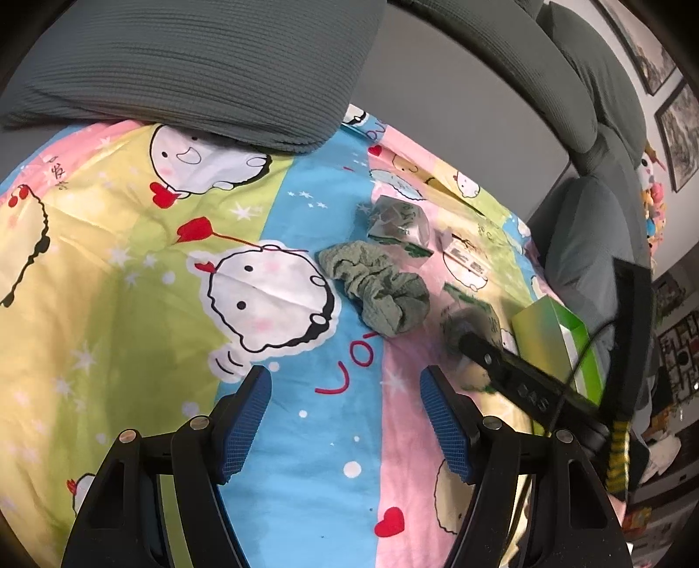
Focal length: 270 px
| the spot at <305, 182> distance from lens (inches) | 11.9 |
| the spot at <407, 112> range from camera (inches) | 16.7 |
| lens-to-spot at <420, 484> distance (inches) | 6.6 |
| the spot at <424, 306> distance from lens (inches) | 9.4 |
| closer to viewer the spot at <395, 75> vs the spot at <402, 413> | spot at <402, 413> |
